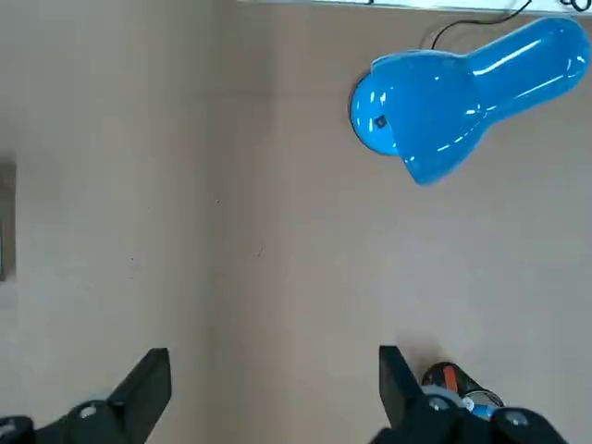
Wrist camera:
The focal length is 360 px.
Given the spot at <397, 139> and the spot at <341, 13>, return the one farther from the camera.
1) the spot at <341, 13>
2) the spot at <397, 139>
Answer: 1
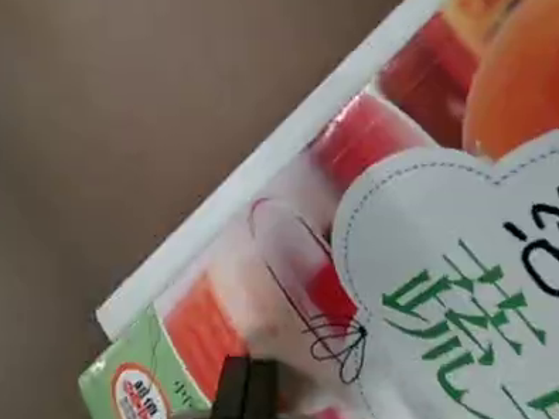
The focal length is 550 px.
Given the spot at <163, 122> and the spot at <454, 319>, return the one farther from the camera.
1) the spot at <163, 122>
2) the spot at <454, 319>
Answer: 1
